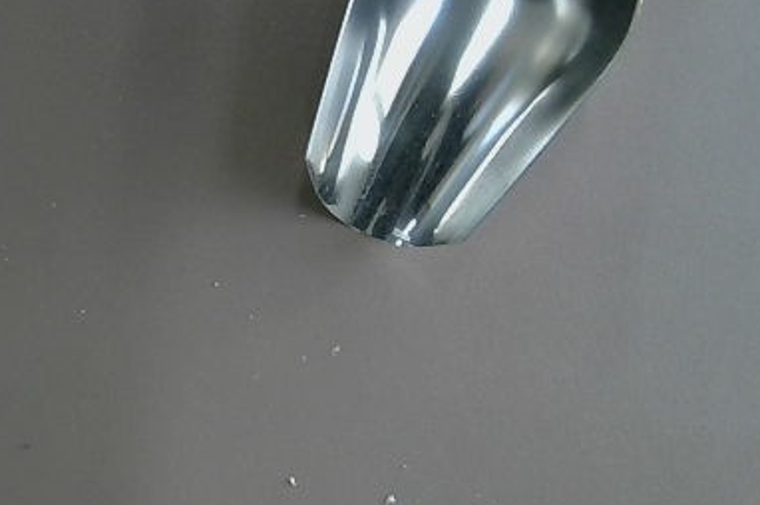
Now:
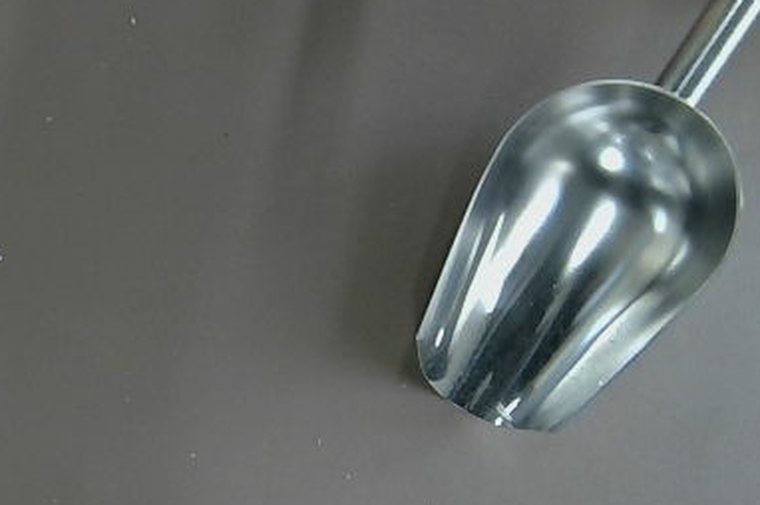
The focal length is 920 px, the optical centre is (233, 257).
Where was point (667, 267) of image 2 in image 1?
[570, 53]
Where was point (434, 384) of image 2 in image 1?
[332, 209]
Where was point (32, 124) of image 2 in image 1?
out of view
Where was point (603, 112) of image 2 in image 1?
out of view
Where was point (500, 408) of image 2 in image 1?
[404, 227]
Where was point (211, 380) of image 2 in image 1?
[96, 230]
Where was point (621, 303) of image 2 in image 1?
[523, 98]
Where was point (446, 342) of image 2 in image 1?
[340, 162]
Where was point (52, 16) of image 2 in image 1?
out of view
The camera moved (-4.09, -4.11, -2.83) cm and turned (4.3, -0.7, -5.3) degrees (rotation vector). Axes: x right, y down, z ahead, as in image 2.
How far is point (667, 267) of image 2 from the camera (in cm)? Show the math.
Match in image 1: (570, 53)
Lens distortion: small
Without the rotation = (570, 53) rotated by (-4.3, 0.7, 5.3) degrees = (593, 156)
Shift in y = 156 - 267 = -111 px
Pixels from centre = 156 - 257 = -101 px
Depth = (focal length × move down - pixels from centre × move ahead) / shift = (920 × (-4.11) - (-101) × (-2.83)) / (-111) = (-3781.2 - 285.83) / (-111) = -4067.03 / (-111) = 36.6 cm
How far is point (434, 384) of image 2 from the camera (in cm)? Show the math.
Match in image 1: (332, 209)
Lens distortion: small
Without the rotation = (332, 209) rotated by (-4.3, 0.7, 5.3) degrees = (344, 288)
Shift in y = 288 - 384 = -96 px
Pixels from centre = 288 - 257 = 31 px
Depth = (focal length × move down - pixels from centre × move ahead) / shift = (920 × (-4.11) - 31 × (-2.83)) / (-96) = (-3781.2 - (-87.73)) / (-96) = -3693.47 / (-96) = 38.5 cm
